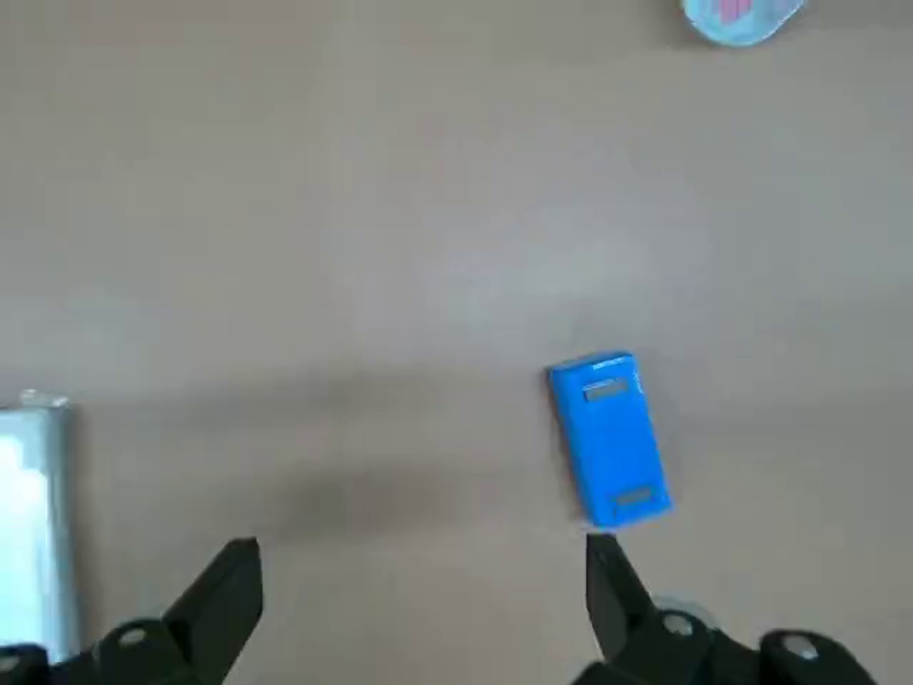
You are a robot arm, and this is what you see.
Robot self-check: advance 10 cm in gripper direction; still short of the eraser at pixel (609, 438)? (Y/N)
Y

how far left or right do the fingers have to go to be in line with the eraser at pixel (609, 438)
I need it in centimetres.
Right: 10.7 cm

